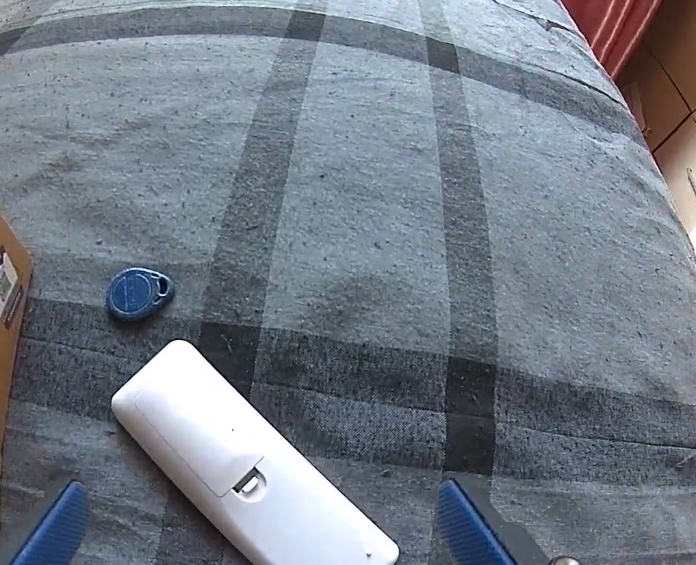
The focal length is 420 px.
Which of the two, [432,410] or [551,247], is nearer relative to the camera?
[432,410]

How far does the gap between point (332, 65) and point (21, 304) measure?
26.2cm

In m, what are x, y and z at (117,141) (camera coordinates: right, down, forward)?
(-0.136, -0.094, 0.224)

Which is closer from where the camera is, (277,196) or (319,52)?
(277,196)

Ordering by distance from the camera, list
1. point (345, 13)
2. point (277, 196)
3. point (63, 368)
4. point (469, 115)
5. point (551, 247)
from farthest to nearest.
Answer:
point (345, 13), point (469, 115), point (551, 247), point (277, 196), point (63, 368)

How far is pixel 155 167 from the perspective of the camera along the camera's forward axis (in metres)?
0.219

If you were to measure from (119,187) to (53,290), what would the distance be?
69 mm

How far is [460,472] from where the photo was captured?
173 mm

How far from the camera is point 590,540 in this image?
0.165m

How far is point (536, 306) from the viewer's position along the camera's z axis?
22.3 cm

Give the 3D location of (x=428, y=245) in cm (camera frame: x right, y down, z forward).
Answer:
(4.3, -2.1, 22.5)

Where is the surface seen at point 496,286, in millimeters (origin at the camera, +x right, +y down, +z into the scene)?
(82, 0, 223)

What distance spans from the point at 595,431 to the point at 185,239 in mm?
242

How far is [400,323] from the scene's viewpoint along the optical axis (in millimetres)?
200

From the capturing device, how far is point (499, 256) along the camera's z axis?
0.232 m

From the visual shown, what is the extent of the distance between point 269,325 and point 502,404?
0.120m

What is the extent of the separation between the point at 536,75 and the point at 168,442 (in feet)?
1.391

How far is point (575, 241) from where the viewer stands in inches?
9.95

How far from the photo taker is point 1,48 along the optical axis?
26.5 centimetres

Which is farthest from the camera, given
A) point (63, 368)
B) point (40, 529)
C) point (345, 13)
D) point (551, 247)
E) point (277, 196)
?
point (345, 13)

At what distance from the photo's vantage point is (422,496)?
6.53 inches

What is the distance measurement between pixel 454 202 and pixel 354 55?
152 mm

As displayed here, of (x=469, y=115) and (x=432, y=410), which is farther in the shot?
(x=469, y=115)
